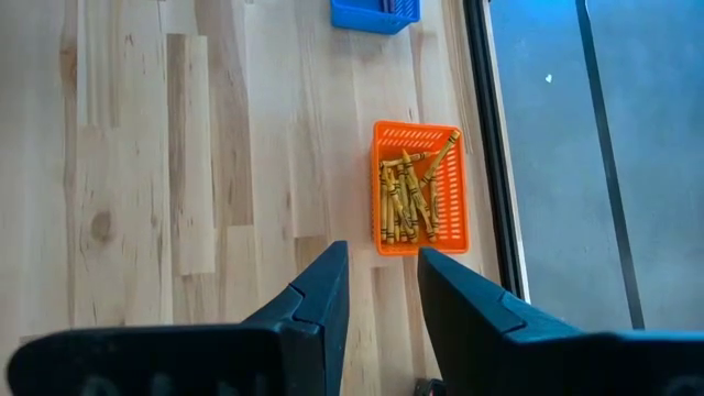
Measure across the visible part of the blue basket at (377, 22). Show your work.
True size ~ 11.1 cm
Opposite edges: (331, 17), (419, 17)
Size in the image = 419 - 331 = 88 px
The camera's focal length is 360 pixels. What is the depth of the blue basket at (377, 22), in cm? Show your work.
Distance from the camera = focal length * true size / size in the image = 360 * 11.1 / 88 = 45.4 cm
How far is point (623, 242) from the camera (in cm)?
170.7
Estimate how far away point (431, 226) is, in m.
0.46
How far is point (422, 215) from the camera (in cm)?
45.6
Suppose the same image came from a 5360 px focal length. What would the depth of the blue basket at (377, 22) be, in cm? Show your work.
Distance from the camera = focal length * true size / size in the image = 5360 * 11.1 / 88 = 676.1 cm
